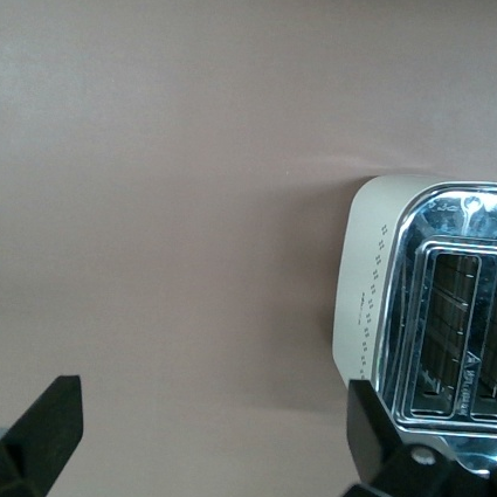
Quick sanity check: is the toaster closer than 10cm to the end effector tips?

No

